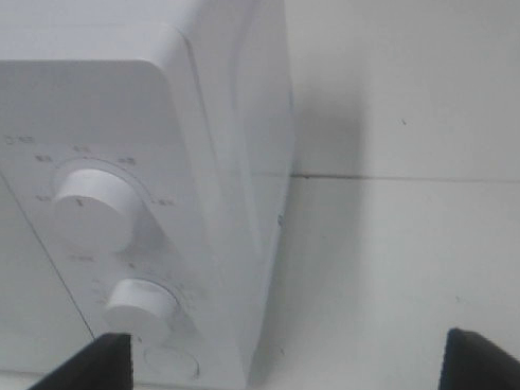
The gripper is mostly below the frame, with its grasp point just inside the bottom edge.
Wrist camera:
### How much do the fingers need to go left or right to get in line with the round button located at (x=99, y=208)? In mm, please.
80 millimeters left.

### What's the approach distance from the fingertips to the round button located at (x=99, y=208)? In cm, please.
About 12.3 centimeters, forward only.

